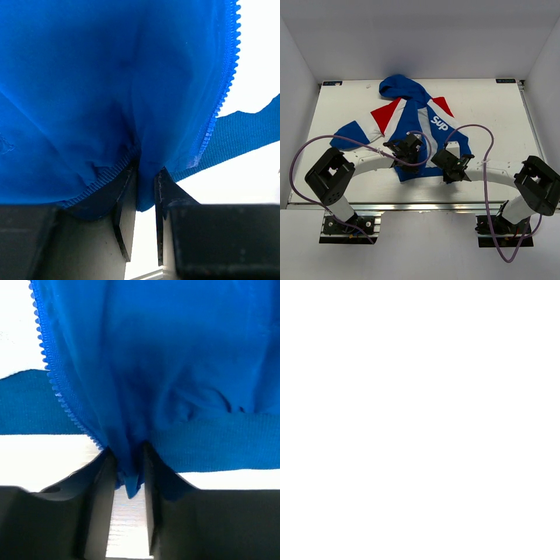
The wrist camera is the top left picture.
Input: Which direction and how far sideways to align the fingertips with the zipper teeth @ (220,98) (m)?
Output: right: 0.043 m
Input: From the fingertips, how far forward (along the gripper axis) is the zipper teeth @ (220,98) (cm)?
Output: 2.2 cm
